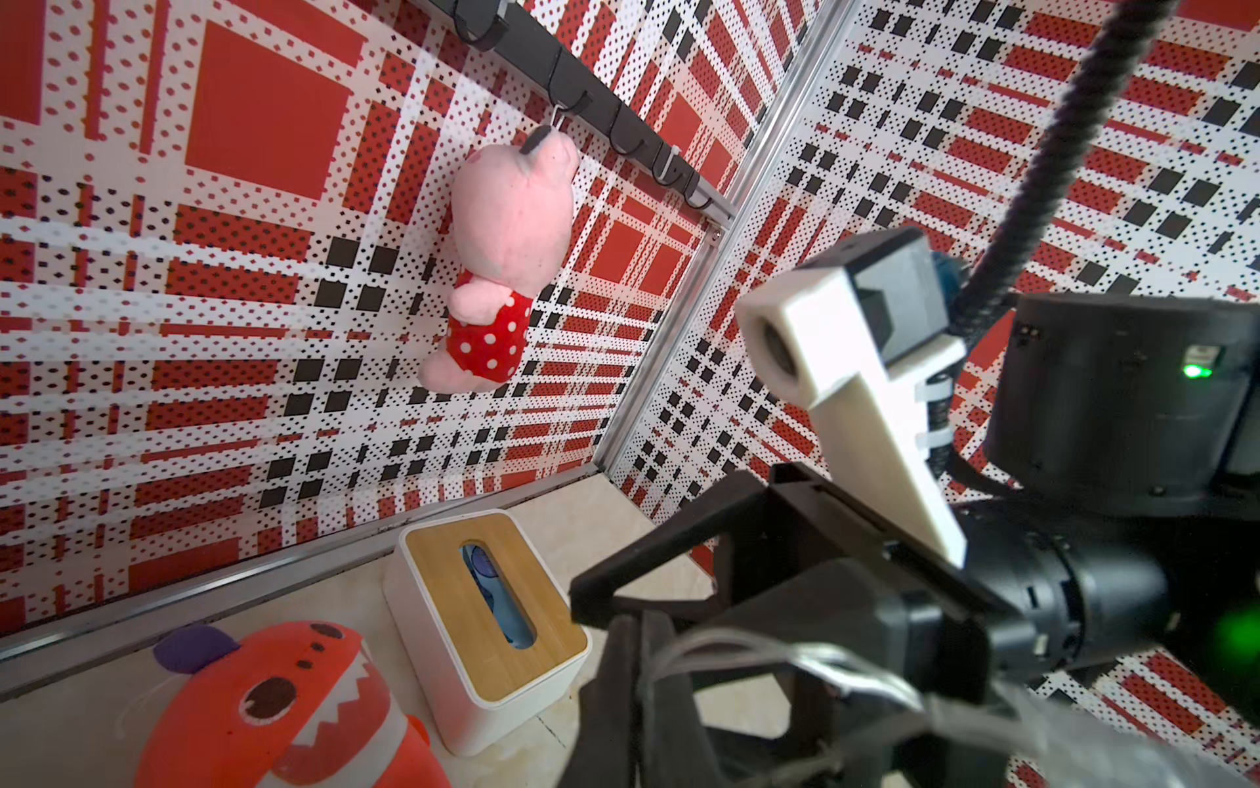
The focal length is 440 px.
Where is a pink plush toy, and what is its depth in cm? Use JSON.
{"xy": [514, 187], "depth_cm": 29.8}
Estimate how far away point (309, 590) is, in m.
0.391
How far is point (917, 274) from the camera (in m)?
0.109
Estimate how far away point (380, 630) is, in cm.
39.3
